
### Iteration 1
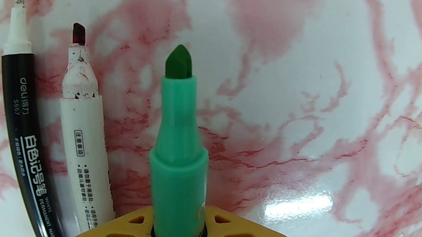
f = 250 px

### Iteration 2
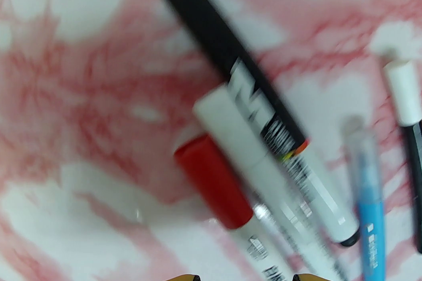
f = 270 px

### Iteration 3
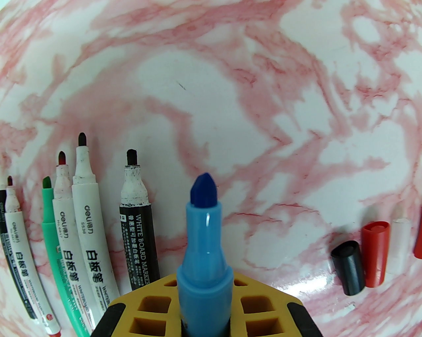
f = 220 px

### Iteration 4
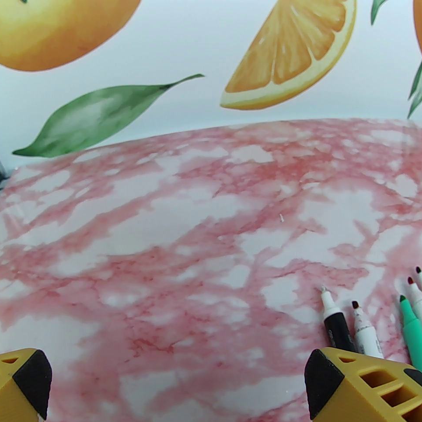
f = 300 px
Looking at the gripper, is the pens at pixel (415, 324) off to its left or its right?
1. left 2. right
2
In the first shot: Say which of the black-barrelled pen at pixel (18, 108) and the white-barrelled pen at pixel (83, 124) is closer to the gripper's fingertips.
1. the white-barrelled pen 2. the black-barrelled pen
1
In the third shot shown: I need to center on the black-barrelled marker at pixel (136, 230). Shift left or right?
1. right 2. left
2
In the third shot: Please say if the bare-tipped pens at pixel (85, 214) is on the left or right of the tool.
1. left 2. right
1
